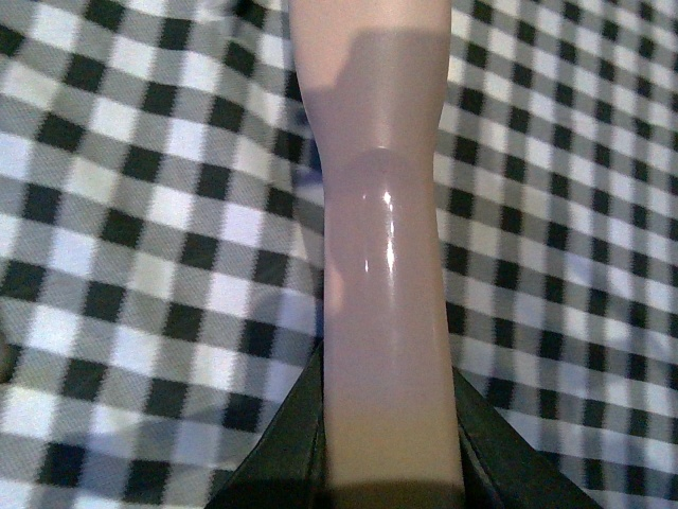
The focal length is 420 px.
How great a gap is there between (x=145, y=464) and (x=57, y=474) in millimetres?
20

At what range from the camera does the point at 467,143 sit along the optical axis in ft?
0.50

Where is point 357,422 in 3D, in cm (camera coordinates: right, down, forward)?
(0.3, 2.7, 7.0)

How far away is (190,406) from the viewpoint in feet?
0.37

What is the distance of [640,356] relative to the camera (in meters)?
0.16

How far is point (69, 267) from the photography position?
109mm

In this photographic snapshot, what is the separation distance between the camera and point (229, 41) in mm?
130

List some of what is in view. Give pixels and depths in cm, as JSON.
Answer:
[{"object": "pink brush handle", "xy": [381, 265], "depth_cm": 7.7}]

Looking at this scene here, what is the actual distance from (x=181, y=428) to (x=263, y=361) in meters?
0.03

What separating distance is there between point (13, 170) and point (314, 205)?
8.0 cm

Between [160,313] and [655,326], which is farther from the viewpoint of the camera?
[655,326]

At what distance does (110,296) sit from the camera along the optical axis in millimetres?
111

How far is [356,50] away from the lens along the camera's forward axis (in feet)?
0.29

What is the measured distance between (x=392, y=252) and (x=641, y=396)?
0.469ft

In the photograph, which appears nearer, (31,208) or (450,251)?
(31,208)

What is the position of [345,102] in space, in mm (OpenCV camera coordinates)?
(1, -32, 86)

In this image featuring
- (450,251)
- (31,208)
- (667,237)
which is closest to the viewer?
(31,208)

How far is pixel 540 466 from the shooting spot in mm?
63
